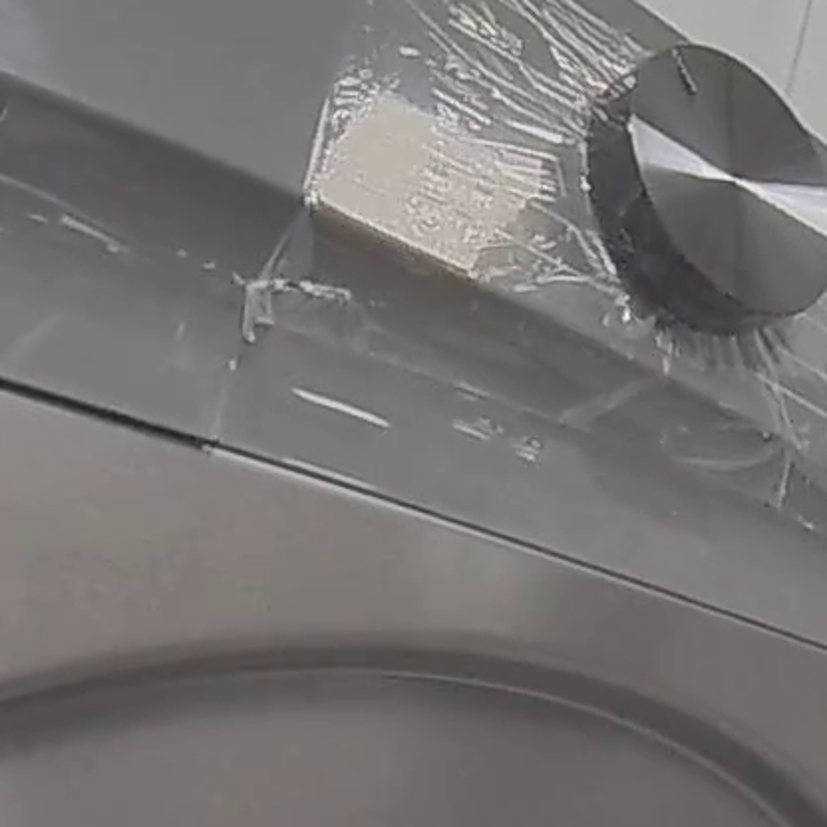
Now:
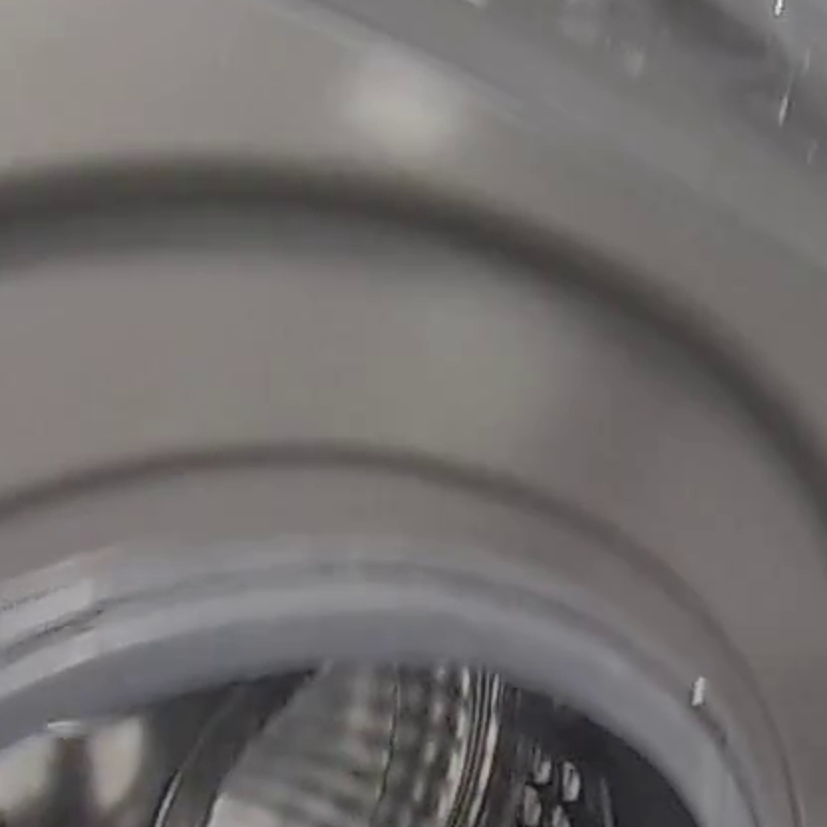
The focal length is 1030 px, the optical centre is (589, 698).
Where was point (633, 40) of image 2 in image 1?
[630, 456]
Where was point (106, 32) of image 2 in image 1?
[99, 523]
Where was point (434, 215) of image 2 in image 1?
[436, 659]
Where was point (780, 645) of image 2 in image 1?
out of view
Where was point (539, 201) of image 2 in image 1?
[540, 633]
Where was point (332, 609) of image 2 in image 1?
out of view
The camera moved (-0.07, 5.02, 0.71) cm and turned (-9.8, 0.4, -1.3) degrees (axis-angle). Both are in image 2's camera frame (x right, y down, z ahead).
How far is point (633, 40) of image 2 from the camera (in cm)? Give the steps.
Same point in image 1: (630, 456)
Lens distortion: too large to triangulate
Estimated depth ~ 18.8 cm
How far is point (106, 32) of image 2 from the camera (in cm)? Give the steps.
Same point in image 1: (99, 523)
Lens distortion: too large to triangulate
Estimated depth ~ 13.5 cm
